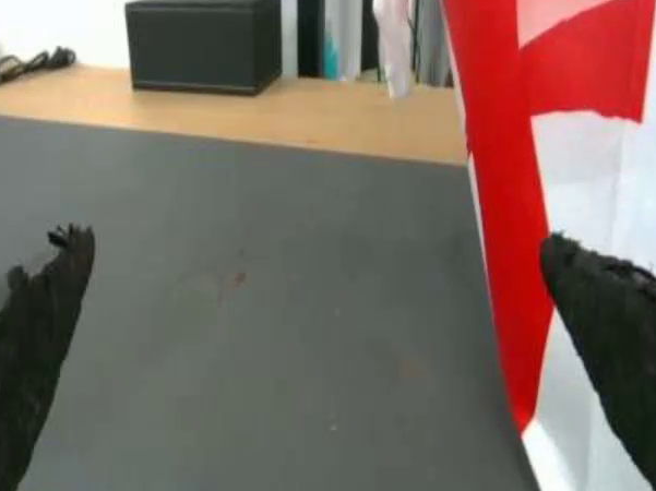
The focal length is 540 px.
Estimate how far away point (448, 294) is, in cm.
36.2
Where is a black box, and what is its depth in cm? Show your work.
Location: (191, 40)
Endpoints: (129, 43), (281, 43)
Size in the image = 281 - 129 = 152 px
True size ≈ 22.6 cm
Depth = focal length * true size / size in the image = 540 * 22.6 / 152 = 80.3 cm
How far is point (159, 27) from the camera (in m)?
0.77
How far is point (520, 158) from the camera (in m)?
0.21
